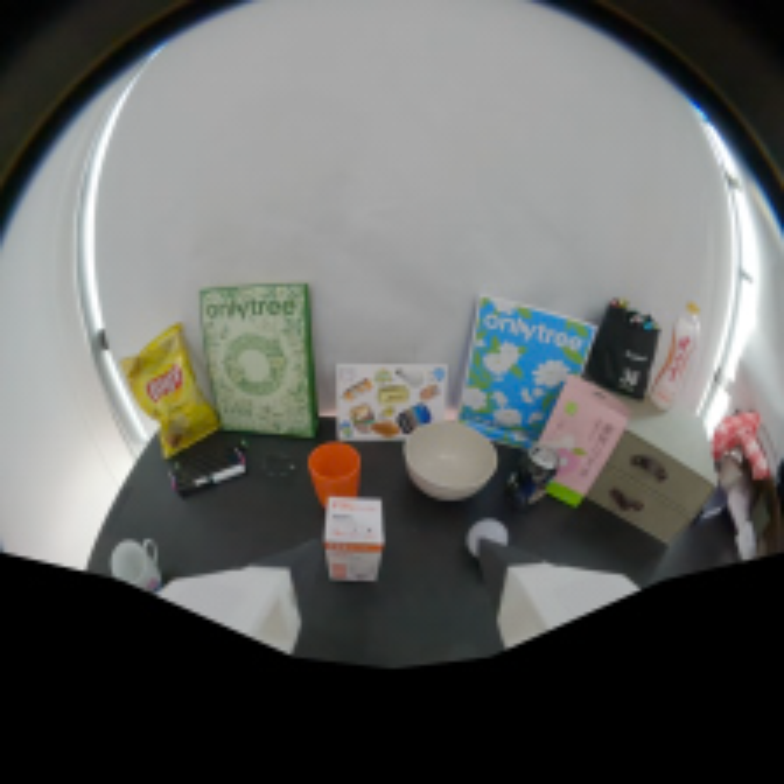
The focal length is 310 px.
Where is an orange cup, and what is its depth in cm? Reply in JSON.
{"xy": [334, 470], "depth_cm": 46.3}
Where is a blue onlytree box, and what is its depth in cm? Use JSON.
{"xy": [523, 369], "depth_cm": 50.2}
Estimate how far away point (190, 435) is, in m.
0.52
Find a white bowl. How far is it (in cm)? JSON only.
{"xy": [449, 460], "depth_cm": 53.4}
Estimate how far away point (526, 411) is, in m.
0.54
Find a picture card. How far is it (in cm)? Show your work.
Pixel: (390, 400)
Opposite edges: (337, 402), (446, 402)
Size in the image = 446 − 337 = 109 px
Real size ≈ 20.9 cm
Depth = focal length × real size ÷ size in the image = 310 × 20.9 ÷ 109 = 59.4 cm
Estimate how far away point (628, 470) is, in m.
0.40
